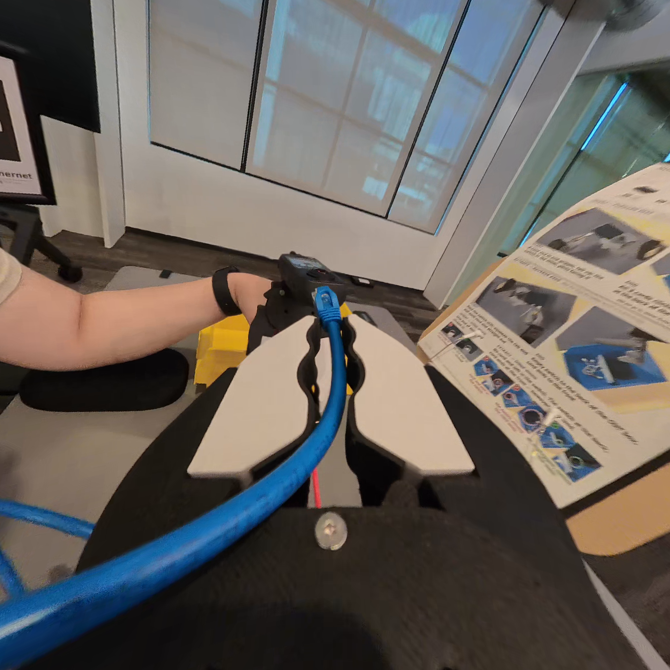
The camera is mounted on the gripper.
the printed instruction sheet at (x=543, y=326) camera range: 36 centimeters.
shallower of the spot at pixel (x=288, y=64) and the spot at pixel (x=205, y=395): The spot at pixel (x=205, y=395).
z offset the spot at pixel (x=147, y=56) from the spot at pixel (x=584, y=463): 167 centimeters.
the spot at pixel (x=535, y=450) z distance from camera: 32 centimeters.
the spot at pixel (x=405, y=121) camera depth: 269 centimeters.
